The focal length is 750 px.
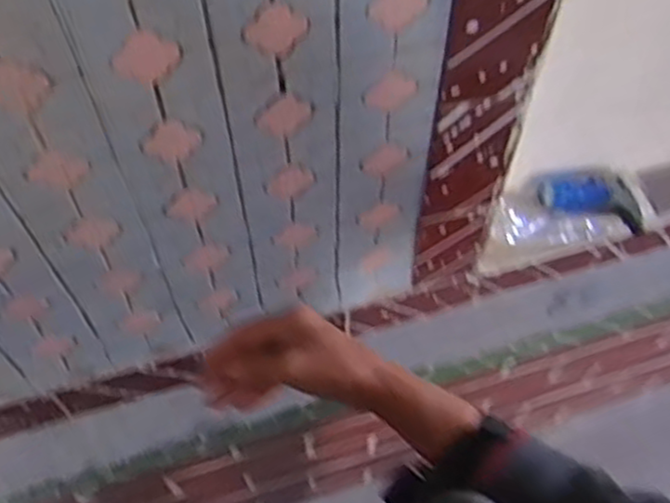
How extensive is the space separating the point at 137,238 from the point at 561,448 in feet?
3.981

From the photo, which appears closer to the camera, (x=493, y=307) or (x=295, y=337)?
(x=295, y=337)

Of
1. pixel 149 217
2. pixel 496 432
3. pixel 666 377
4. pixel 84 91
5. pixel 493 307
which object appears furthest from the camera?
pixel 666 377

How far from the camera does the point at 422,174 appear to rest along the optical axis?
2.020ft

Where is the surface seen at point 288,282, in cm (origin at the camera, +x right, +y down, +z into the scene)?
(-4.4, 2.9, 71.5)

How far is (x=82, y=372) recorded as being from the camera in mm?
711

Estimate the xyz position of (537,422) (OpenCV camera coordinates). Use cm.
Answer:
(41.0, 34.6, 150.6)

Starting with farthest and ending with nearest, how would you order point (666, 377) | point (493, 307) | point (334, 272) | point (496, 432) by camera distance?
1. point (666, 377)
2. point (493, 307)
3. point (334, 272)
4. point (496, 432)

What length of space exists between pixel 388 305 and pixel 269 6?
436mm

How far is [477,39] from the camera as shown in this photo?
49.4 centimetres

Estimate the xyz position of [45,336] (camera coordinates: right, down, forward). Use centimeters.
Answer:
(-25.3, 7.4, 65.8)

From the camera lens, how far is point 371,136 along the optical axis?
1.849ft

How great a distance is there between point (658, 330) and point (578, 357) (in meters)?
0.133

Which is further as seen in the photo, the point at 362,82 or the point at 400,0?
the point at 362,82

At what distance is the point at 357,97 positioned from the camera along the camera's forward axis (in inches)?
20.58

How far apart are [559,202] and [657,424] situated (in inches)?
37.31

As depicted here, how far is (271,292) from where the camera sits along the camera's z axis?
2.336ft

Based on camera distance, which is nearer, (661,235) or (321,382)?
(321,382)

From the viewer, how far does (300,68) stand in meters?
0.482

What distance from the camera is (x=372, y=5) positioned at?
45.6 cm

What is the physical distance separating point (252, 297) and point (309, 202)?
0.458 ft

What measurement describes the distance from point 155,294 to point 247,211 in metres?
0.127

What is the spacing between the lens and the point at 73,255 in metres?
0.575
